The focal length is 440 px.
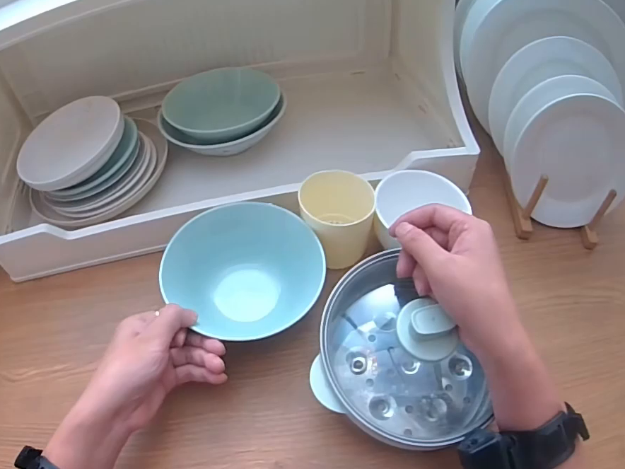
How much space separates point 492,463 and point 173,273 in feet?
1.036

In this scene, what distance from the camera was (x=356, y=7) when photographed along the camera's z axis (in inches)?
22.25

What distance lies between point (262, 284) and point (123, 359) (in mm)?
157

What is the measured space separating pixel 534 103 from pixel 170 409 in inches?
19.69

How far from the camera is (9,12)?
350 mm

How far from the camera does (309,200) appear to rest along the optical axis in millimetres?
516

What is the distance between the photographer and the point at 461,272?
0.973 ft

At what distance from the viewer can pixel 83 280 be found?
1.468 ft

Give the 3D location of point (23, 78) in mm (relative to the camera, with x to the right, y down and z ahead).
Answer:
(-385, -240, 491)

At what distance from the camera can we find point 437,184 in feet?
1.466

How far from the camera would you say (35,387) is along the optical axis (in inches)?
14.27

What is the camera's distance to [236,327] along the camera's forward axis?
387 millimetres

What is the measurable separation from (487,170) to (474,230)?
258 mm

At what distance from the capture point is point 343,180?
54.0cm

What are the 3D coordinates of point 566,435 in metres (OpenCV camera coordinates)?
(0.193, 0.131, 0.255)

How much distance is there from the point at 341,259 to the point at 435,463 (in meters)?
0.215

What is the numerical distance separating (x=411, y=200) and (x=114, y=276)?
332 millimetres

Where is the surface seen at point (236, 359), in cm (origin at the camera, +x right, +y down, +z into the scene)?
(-7.2, 12.0, 40.5)
